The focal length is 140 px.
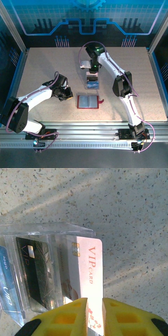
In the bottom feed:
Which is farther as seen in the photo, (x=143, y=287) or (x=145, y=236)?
(x=143, y=287)

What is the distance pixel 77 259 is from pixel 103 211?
78mm

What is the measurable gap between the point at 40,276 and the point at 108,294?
0.10 m

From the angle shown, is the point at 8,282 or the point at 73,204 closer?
the point at 8,282

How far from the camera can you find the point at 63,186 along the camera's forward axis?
0.478ft

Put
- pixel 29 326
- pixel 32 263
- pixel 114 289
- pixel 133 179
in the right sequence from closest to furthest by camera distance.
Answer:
pixel 29 326 → pixel 32 263 → pixel 133 179 → pixel 114 289

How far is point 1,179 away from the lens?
14.1cm

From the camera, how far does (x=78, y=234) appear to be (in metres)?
0.10

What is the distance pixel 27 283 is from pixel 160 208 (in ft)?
0.56

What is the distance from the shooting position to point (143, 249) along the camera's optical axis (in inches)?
6.76

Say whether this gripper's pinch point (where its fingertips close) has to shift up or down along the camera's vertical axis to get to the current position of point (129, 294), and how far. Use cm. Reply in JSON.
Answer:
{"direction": "down", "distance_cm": 2.5}

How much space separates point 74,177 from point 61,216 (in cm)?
4.2

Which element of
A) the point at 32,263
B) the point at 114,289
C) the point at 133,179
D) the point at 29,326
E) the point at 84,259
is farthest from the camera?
the point at 114,289

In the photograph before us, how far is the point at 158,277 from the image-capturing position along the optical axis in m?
0.18

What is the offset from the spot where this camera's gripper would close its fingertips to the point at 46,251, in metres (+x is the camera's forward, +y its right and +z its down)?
(0.015, -0.036, -0.036)

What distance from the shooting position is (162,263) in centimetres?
17.9

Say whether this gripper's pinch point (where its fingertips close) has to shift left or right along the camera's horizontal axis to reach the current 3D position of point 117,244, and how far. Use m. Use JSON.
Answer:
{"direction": "right", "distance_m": 0.034}

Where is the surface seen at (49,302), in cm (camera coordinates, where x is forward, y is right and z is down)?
(12.2, -3.0, 4.4)

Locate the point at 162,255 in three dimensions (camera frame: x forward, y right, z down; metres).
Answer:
(0.176, 0.105, 0.004)

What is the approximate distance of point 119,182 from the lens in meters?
0.15

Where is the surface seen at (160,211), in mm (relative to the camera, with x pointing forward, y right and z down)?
(160, 92, -49)

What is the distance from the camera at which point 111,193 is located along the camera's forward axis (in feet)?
0.49

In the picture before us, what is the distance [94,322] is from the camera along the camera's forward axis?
0.12m

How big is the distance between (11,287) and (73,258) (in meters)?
0.07

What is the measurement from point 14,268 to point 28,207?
0.07 m

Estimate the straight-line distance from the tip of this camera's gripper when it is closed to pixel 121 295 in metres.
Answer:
0.11

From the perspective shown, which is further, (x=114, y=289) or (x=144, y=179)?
(x=114, y=289)
